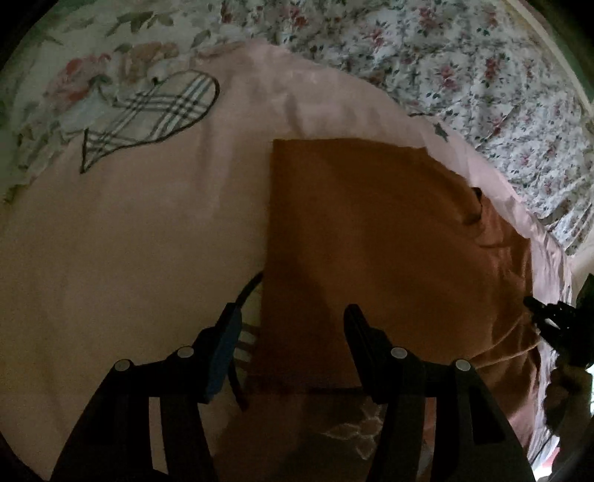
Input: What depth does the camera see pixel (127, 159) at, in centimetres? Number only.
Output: 16.9
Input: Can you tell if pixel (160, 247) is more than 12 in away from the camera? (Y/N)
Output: N
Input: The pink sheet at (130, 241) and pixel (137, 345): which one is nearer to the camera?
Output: pixel (137, 345)
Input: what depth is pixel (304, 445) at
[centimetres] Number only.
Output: 10.8
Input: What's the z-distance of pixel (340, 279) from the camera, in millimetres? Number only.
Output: 161
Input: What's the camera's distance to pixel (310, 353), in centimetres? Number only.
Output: 13.6
